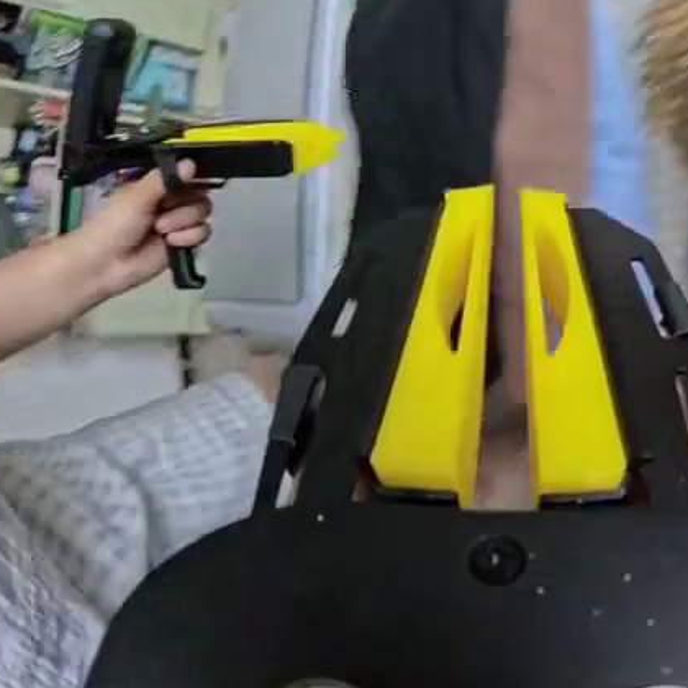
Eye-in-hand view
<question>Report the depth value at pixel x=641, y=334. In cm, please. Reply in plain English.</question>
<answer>Pixel x=641, y=334 is at a depth of 6.9 cm.</answer>
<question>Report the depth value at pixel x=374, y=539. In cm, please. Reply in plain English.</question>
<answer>Pixel x=374, y=539 is at a depth of 5.7 cm.</answer>
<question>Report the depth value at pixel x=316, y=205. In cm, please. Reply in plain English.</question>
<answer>Pixel x=316, y=205 is at a depth of 63.2 cm.</answer>
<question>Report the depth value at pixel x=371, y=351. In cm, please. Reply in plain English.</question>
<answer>Pixel x=371, y=351 is at a depth of 8.3 cm.</answer>
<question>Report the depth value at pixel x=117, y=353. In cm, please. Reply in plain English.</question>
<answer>Pixel x=117, y=353 is at a depth of 273.9 cm.</answer>
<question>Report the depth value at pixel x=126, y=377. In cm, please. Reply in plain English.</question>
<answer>Pixel x=126, y=377 is at a depth of 279.0 cm.</answer>
